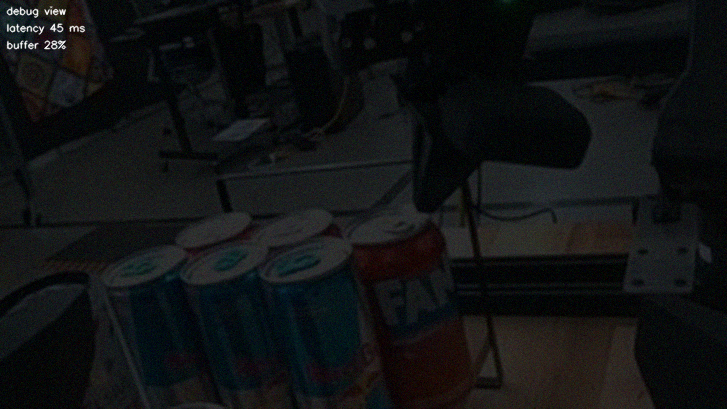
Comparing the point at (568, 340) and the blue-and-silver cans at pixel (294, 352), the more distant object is the point at (568, 340).
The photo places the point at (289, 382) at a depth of 42.1 cm.
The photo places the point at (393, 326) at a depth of 44.2 cm.
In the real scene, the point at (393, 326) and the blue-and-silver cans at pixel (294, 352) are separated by 6.9 cm, point to point.
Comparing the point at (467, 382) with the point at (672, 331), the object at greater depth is the point at (467, 382).
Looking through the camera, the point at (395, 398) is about 45.5 cm away.
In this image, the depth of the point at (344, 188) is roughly 363.6 cm.
